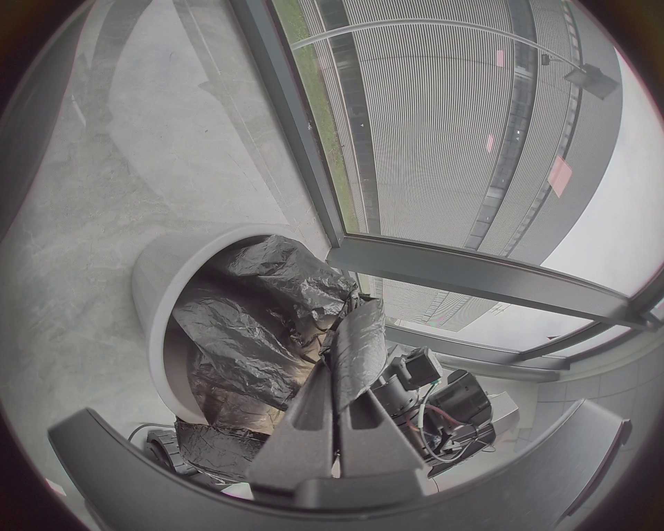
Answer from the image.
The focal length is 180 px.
How much farther off is pixel 411,244 than pixel 306,193? (in centimeters) approx. 15.6 cm
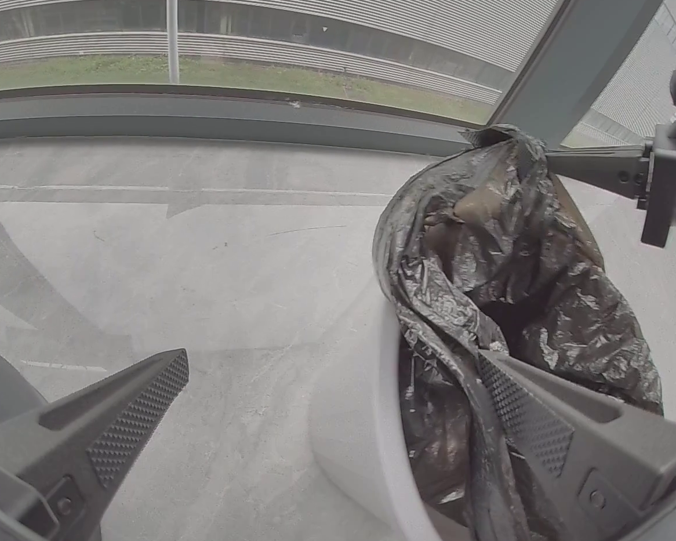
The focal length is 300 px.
How much farther off is pixel 150,108 than pixel 199,426? (in centimeters) approx. 11.7 cm
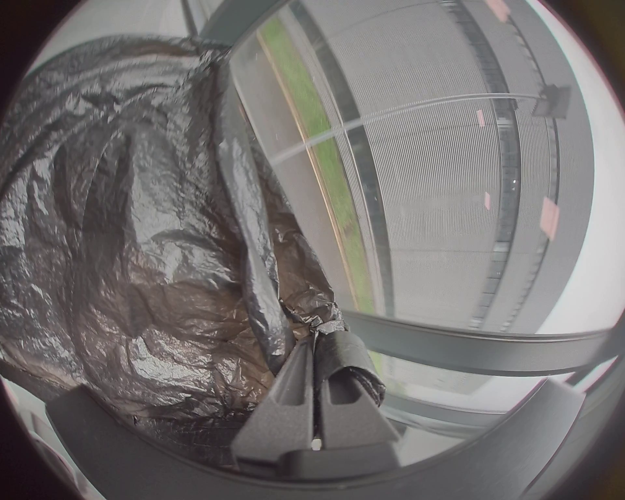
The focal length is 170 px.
How much farther off is pixel 292,188 than pixel 346,188? (in centimeters) approx. 11.1 cm
